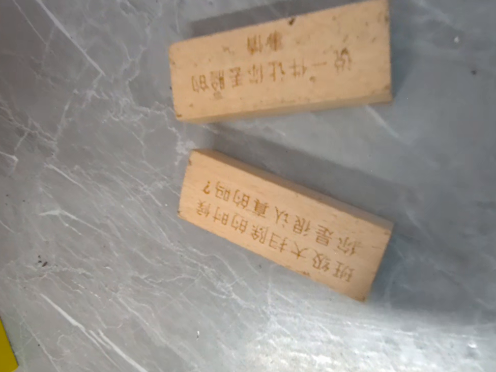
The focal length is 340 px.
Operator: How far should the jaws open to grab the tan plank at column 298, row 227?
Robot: 26 millimeters
